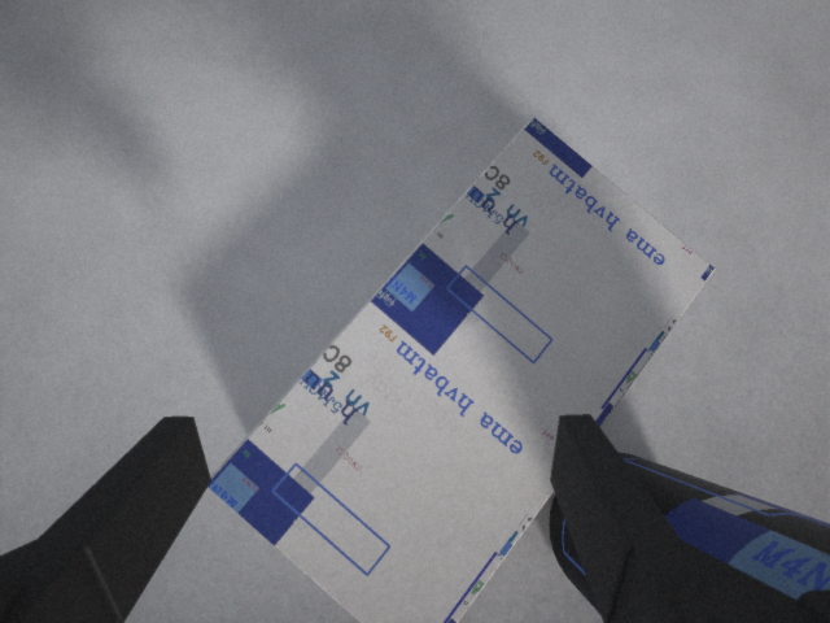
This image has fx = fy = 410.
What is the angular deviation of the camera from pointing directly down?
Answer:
approximately 9 deg
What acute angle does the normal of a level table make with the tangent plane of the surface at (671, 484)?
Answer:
approximately 0 deg
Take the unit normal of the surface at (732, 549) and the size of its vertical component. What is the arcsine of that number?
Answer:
approximately 0 deg
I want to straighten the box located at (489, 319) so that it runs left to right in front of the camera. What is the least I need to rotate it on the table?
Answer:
approximately 50 deg
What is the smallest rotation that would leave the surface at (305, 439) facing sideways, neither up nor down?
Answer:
approximately 90 deg
